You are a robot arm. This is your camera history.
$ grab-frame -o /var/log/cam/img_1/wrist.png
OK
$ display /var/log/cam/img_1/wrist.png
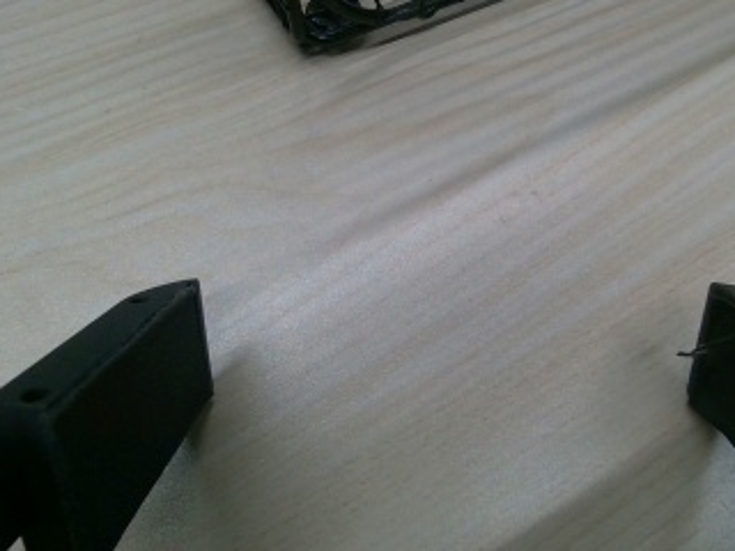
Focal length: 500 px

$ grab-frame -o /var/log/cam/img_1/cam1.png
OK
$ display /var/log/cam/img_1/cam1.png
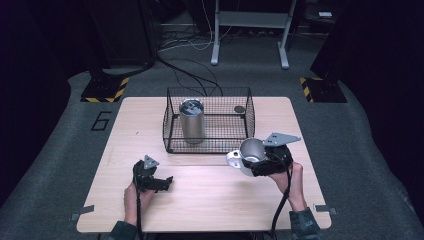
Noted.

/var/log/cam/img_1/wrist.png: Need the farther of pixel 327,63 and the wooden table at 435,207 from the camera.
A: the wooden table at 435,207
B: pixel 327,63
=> B
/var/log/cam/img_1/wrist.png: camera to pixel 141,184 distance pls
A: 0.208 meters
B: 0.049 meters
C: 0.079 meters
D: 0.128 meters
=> D
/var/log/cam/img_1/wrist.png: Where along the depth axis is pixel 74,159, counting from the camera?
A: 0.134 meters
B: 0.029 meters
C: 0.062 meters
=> A
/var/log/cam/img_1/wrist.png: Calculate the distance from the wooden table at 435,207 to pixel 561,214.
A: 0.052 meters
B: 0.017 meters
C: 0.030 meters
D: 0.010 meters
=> C
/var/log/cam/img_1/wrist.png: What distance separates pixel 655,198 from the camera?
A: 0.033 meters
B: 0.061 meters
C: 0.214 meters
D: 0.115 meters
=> D
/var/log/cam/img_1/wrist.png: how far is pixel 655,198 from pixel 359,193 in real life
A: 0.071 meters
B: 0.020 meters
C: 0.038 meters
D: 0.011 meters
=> A
